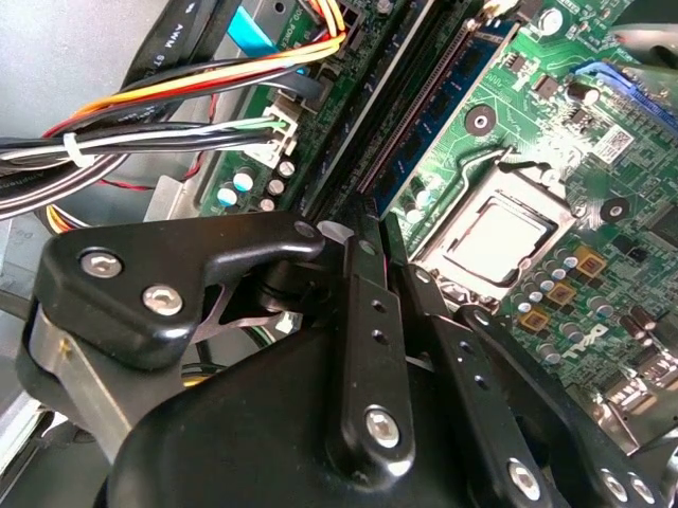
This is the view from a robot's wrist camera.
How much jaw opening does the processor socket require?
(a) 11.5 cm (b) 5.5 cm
b
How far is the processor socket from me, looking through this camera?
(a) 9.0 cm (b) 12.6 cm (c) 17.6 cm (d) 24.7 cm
c
